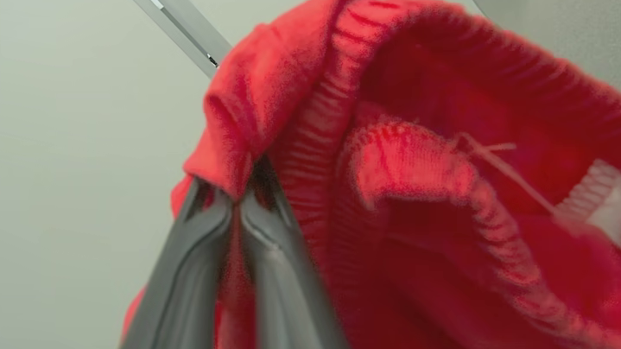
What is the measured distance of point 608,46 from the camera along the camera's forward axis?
77.2 cm

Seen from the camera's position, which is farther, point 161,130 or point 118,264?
point 161,130

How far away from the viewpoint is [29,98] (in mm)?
466

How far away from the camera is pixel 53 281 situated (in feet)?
1.453

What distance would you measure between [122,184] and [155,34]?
10.19 inches

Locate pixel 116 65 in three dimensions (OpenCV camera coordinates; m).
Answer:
(-0.280, -0.160, 0.563)

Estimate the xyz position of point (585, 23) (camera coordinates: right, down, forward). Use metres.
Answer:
(0.523, -0.292, 0.877)

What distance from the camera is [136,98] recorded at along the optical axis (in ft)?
1.875

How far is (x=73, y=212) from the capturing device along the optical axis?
0.476 metres

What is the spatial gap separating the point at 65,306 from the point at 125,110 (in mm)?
269

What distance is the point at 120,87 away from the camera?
55.9 cm

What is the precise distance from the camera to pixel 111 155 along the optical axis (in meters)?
0.527

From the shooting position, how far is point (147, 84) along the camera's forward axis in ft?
1.941

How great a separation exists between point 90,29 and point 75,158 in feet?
0.660

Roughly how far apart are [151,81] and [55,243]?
27.3 centimetres

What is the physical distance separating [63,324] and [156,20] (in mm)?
465

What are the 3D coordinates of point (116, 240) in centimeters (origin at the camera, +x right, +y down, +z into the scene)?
(-24.3, 8.6, 50.5)

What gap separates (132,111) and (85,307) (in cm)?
26.7

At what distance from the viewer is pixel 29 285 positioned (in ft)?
1.391
